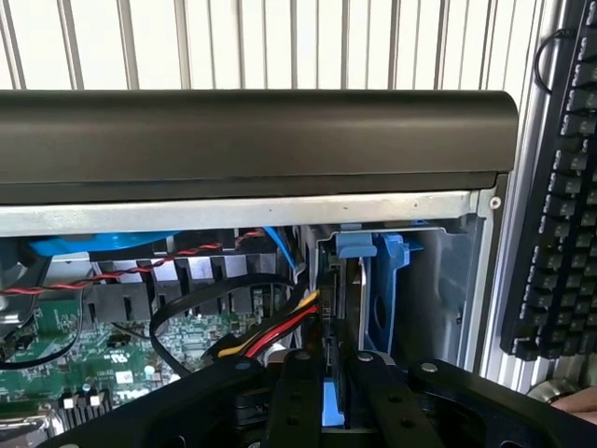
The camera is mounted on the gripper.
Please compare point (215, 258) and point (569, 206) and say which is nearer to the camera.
point (215, 258)

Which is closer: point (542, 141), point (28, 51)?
point (28, 51)

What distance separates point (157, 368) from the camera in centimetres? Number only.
31.9

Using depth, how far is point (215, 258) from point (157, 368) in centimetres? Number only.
16.8

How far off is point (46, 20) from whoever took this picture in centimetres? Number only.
25.8

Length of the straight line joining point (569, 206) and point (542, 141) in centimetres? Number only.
6.2

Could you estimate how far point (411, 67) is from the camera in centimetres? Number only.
29.7

